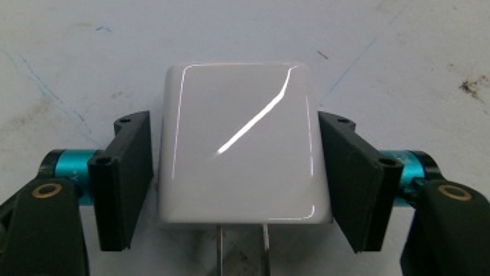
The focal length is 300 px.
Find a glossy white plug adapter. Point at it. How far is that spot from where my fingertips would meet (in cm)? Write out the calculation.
Where the fingertips would meet: pixel (230, 150), depth: about 11.4 cm
Glossy white plug adapter: pixel (240, 125), depth: about 7.9 cm
Ahead = object depth - fingertip depth = 7.9 - 11.4 = -3.5 cm
Right of the fingertips: about 0.0 cm
Down from the fingertips: about -0.9 cm
Straight-line distance = sqrt(ahead^2 + right^2 + down^2) = sqrt((-3.5)^2 + 0.0^2 + (-0.9)^2) = 3.6 cm
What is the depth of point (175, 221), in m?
0.072
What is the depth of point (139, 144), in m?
0.082
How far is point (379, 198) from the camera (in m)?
0.065
